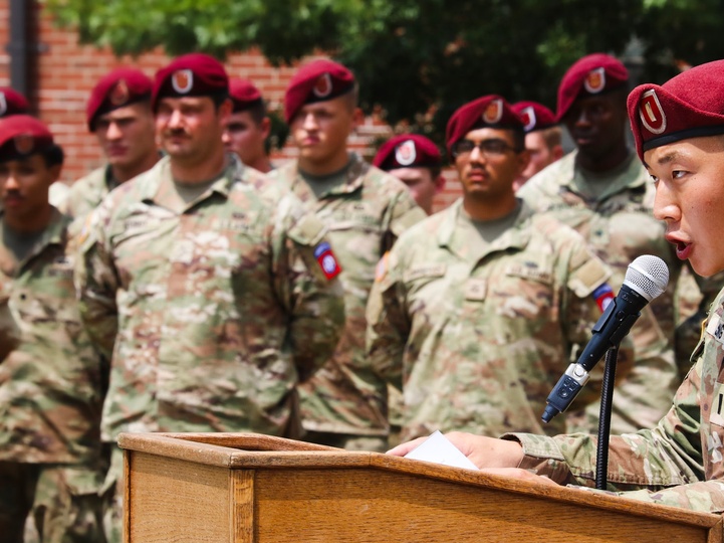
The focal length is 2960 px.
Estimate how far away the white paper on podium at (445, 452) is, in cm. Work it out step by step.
Edge pixels: (405, 454), (477, 468)
Real size across the line of sight ≈ 13.5 cm
Size in pixels = sqrt((477 - 405)^2 + (468 - 454)^2) = 73 px
Distance from the camera = focal length * real size / size in pixels = 2960 * 13.5 / 73 = 547.4 cm
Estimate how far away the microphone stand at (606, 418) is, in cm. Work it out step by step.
Edge pixels: (611, 347), (599, 489)
Real size across the line of sight ≈ 27.1 cm
Size in pixels = sqrt((611 - 599)^2 + (489 - 347)^2) = 143 px
Distance from the camera = focal length * real size / size in pixels = 2960 * 27.1 / 143 = 561.0 cm
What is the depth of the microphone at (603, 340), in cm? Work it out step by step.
Edge pixels: (652, 255), (548, 422)
Real size across the line of sight ≈ 37.8 cm
Size in pixels = sqrt((652 - 548)^2 + (422 - 255)^2) = 197 px
Distance from the camera = focal length * real size / size in pixels = 2960 * 37.8 / 197 = 568.0 cm
